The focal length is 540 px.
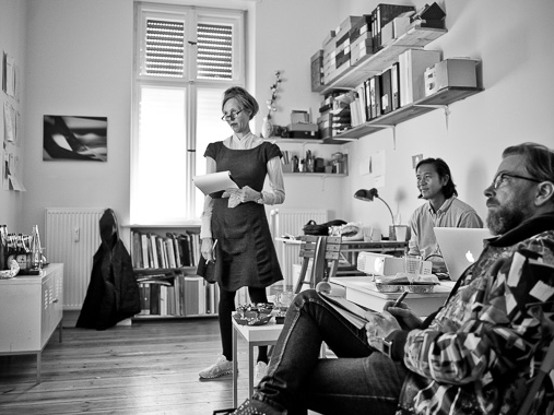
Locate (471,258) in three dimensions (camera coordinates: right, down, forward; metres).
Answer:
(0.64, 0.17, 1.79)

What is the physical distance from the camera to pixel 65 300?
4360 mm

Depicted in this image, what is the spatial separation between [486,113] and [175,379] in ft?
7.33

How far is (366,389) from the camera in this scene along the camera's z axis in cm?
131

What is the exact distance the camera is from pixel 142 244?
178 inches

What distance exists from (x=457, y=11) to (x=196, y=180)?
190 cm

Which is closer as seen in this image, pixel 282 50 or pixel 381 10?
pixel 381 10

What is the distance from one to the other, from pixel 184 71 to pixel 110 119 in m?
0.83

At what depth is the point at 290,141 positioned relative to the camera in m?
4.84

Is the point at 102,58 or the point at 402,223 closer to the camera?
the point at 402,223

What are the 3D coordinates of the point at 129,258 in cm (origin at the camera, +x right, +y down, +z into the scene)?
(-121, 42, 436)

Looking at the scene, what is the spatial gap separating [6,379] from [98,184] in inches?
80.3

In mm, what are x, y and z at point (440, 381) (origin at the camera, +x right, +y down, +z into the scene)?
(325, 345, 1074)

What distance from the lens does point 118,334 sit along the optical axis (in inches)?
157

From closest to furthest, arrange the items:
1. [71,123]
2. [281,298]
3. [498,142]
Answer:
1. [281,298]
2. [498,142]
3. [71,123]

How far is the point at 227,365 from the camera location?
114 inches

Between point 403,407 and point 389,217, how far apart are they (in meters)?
2.95

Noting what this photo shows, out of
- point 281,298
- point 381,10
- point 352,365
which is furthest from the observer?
point 381,10

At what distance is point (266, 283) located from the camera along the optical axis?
8.84 feet

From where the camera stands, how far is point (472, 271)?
4.18 ft

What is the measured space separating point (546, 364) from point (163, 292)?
375cm

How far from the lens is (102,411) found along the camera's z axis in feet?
7.75

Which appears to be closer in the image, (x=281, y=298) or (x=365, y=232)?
(x=281, y=298)
